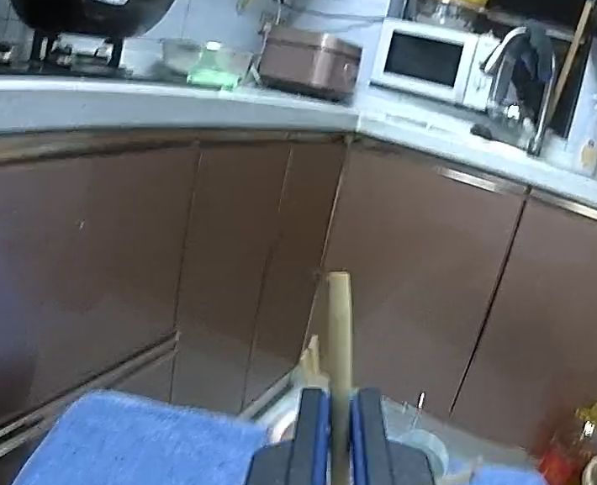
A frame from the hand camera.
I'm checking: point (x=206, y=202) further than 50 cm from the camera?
Yes.

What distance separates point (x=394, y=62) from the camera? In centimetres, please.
167.4 cm.

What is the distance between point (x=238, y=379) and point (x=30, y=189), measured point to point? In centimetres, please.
72.8 cm.

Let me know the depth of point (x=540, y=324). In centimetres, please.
111.7 cm.

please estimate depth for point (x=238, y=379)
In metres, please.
1.099 m.

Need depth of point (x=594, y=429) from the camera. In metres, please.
0.961 m.

